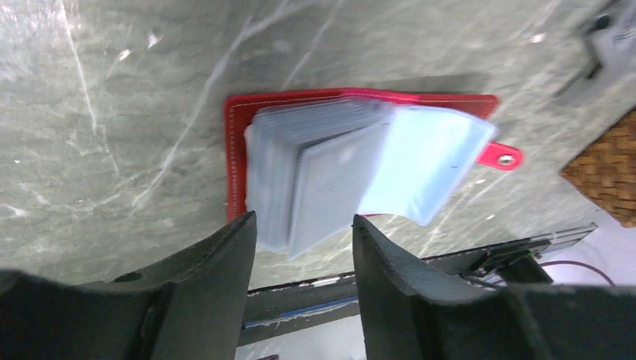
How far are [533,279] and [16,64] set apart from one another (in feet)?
2.065

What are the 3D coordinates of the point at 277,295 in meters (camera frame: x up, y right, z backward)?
(-0.110, -0.038, -0.315)

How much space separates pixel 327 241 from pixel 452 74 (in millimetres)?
160

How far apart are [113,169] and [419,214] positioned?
0.189m

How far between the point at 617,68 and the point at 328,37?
0.214 meters

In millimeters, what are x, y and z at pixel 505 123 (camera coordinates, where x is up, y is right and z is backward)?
(45, 143, -244)

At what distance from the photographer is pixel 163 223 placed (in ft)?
0.606

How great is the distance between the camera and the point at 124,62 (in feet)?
0.383

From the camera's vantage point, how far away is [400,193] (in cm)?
22.2

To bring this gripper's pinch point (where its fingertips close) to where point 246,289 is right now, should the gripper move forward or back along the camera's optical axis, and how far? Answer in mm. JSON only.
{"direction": "back", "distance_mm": 23}

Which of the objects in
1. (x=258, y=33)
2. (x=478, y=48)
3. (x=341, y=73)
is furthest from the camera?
(x=478, y=48)

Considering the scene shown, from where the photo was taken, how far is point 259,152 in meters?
0.153

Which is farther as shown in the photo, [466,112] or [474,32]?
[466,112]

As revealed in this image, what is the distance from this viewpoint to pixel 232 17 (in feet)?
0.392

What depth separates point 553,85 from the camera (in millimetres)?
231

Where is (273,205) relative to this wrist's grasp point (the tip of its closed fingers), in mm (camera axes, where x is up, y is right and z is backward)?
(5, -17, -21)

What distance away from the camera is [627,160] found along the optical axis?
1.019ft

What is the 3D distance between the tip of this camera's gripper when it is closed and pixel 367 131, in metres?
0.053

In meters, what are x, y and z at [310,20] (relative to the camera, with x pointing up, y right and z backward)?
(0.066, -0.003, -0.132)

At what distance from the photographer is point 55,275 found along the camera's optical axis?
0.183 metres

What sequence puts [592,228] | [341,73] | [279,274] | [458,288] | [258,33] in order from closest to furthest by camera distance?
[458,288] < [258,33] < [341,73] < [279,274] < [592,228]

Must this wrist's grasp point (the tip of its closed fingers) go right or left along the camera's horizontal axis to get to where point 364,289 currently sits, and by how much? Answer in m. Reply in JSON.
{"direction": "right", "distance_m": 0.021}

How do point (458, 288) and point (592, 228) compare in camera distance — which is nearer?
point (458, 288)

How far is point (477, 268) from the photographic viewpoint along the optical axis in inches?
20.30

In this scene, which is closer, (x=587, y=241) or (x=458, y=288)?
(x=458, y=288)

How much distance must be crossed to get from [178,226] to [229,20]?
0.402ft

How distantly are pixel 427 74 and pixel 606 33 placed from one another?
0.362 ft
